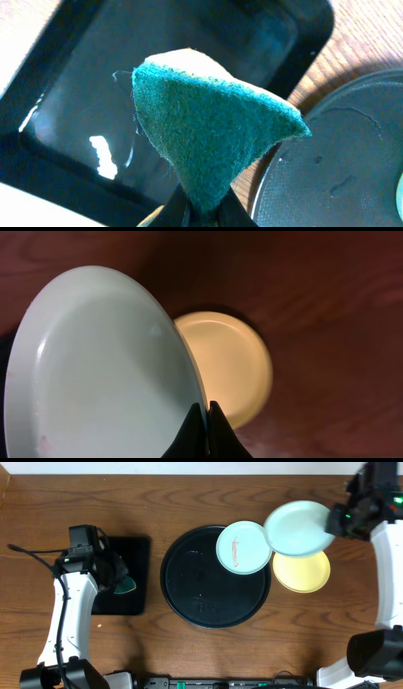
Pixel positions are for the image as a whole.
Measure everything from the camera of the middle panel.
Distance of the yellow plate at (230,359) relative to pixel (291,337) in centimetres? around 10 cm
Distance of pixel (118,256) relative to pixel (60,392) in centimetres? around 26 cm
camera to pixel (60,392) longer than camera to pixel (386,329)? nope
What's the spatial distance between pixel (368,285) and pixel (244,256) in centimetres? around 18 cm
Distance of pixel (244,256) from the lens in centimetres? around 31 cm
For this image, determine the depth of the yellow plate at (230,359). Give it in centimetres. around 31 cm
Pixel (322,435) is how far from the camera in centimetres? around 31 cm
Say how far pixel (322,435) is from pixel (386,329). Give it in centimetres. around 18 cm
